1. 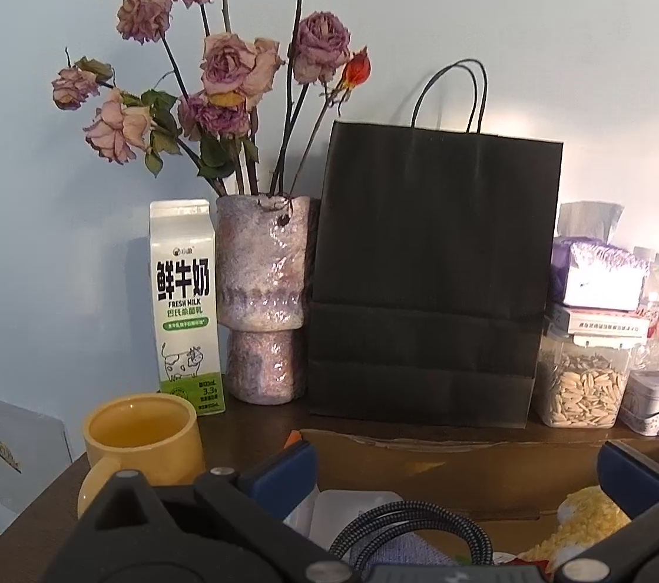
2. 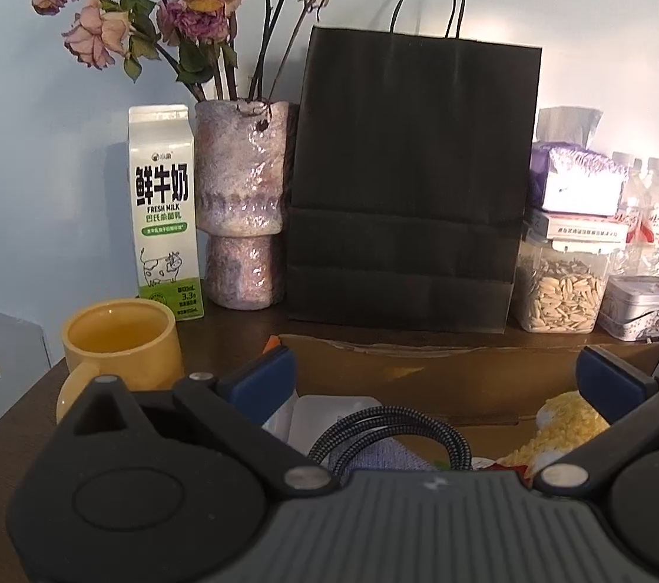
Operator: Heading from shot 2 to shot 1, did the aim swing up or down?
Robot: Up
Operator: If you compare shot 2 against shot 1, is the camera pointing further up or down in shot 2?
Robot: Down
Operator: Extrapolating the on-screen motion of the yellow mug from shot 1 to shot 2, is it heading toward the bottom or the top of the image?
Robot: The top
